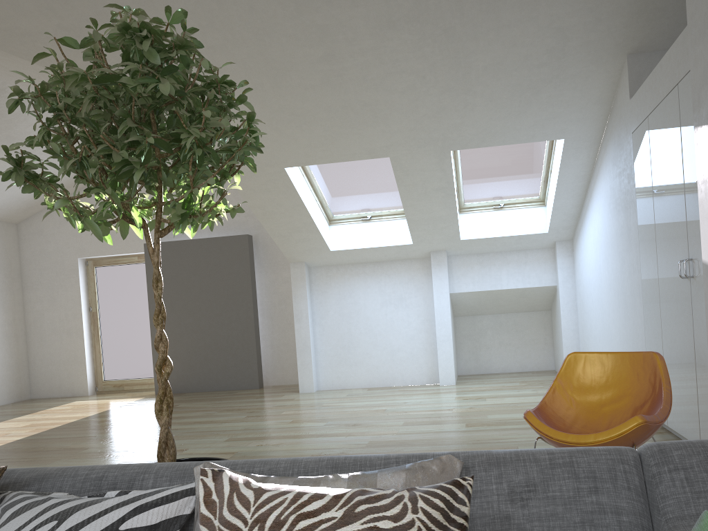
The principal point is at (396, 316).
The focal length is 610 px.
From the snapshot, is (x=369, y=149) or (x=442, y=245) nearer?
(x=369, y=149)

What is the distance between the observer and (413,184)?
6.35 metres

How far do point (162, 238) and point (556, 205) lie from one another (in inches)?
233

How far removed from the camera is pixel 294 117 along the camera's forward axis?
17.5 feet

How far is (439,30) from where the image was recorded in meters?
4.46

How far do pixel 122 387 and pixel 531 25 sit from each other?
8143mm

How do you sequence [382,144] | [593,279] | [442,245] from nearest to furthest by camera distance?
1. [382,144]
2. [593,279]
3. [442,245]

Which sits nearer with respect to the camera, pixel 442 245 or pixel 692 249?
pixel 692 249

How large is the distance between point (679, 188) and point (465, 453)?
296 cm

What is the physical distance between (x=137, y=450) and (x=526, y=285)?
492cm

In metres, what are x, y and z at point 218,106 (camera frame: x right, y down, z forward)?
(-0.60, -0.71, 2.07)

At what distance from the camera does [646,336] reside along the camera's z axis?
4689 mm

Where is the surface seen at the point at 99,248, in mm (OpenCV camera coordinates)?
(-4591, -1050, 9499)

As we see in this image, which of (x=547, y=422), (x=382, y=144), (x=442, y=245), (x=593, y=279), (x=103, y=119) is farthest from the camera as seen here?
(x=442, y=245)

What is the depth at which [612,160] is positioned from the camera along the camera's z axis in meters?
5.39

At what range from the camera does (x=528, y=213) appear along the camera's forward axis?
7423 millimetres

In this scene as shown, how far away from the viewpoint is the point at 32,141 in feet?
6.56

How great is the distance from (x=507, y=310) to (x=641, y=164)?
4210mm

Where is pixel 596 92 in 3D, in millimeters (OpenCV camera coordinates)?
(1660, -1862, 5098)

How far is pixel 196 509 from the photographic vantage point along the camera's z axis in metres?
1.39

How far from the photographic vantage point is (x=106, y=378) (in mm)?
9758

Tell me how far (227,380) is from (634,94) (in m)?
6.59

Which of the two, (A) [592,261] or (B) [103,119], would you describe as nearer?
(B) [103,119]
